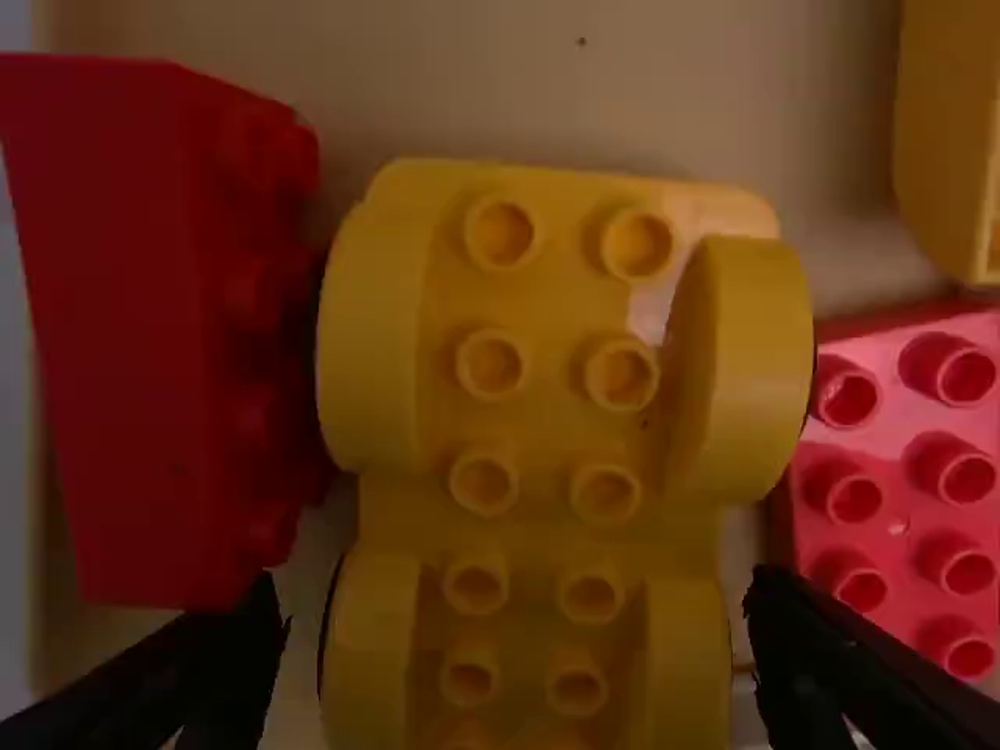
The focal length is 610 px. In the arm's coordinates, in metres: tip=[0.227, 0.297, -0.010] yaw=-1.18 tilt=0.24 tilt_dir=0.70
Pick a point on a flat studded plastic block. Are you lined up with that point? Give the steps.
Flat studded plastic block: pixel (899, 471)
Where the gripper would land: (516, 602)
Gap right in the image ≈ 0.058 m
Gap up in the image ≈ 0.019 m
Image right, in the arm's axes = (cos(yaw), sin(yaw)) = (cos(-1.18), sin(-1.18)) = (0.381, -0.925)
Image up, in the arm's axes = (-sin(yaw), cos(yaw)) = (0.925, 0.381)
Move = gap right × image right + gap up × image up = 0.058 × (0.381, -0.925) + 0.019 × (0.925, 0.381) = (0.040, -0.046) m
New position = tip + move = (0.227, 0.297) + (0.040, -0.046) = (0.267, 0.251) m
Length of the move = √(0.040² + (-0.046)²) = 0.061 m
Lined up (within 0.02 m)? 0.061 ≥ 0.02, so no
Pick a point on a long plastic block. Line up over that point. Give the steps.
Long plastic block: pixel (158, 328)
Where the gripper would land: (516, 602)
Gap right in the image ≈ -0.037 m
Gap up in the image ≈ 0.046 m
Image right, in the arm's axes = (cos(yaw), sin(yaw)) = (cos(-1.18), sin(-1.18)) = (0.381, -0.925)
Image up, in the arm's axes = (-sin(yaw), cos(yaw)) = (0.925, 0.381)
Move = gap right × image right + gap up × image up = -0.037 × (0.381, -0.925) + 0.046 × (0.925, 0.381) = (0.028, 0.052) m
New position = tip + move = (0.227, 0.297) + (0.028, 0.052) = (0.255, 0.349) m
Length of the move = √(0.028² + 0.052²) = 0.059 m
Lined up before moving (within 0.02 m)? 0.059 ≥ 0.02, so no
